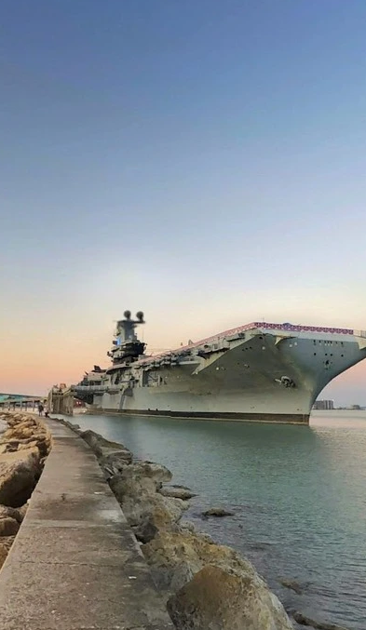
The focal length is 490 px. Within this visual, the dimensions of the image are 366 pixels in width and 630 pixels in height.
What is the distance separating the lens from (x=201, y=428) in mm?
39448

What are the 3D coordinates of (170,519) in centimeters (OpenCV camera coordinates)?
(-17, 295, 690)

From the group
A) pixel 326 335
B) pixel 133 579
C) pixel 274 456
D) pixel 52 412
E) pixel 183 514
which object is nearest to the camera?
pixel 133 579

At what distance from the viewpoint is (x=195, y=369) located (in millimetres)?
43806

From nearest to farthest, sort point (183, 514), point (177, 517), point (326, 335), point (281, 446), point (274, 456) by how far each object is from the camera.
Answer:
point (177, 517) → point (183, 514) → point (274, 456) → point (281, 446) → point (326, 335)

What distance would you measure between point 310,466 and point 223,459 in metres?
3.79

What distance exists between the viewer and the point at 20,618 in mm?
2818

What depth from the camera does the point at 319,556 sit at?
317 inches

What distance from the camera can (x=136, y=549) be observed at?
14.2 feet

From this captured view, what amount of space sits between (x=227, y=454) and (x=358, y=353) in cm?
2020

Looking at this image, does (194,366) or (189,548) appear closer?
(189,548)

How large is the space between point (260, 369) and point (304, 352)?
4246 mm

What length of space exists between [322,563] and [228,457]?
14.4 m

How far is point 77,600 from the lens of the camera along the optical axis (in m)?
3.11

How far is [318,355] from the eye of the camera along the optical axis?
37753 mm

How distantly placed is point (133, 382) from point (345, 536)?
165 ft

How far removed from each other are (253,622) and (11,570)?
1.86 m

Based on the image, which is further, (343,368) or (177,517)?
(343,368)

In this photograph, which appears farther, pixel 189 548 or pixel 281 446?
pixel 281 446

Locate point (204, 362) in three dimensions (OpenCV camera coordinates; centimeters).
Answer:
(184, 418, 4191)

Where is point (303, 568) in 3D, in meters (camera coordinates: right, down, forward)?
(1.87, 3.96, 7.44)

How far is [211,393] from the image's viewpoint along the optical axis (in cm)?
4560

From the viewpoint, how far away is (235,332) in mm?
38124
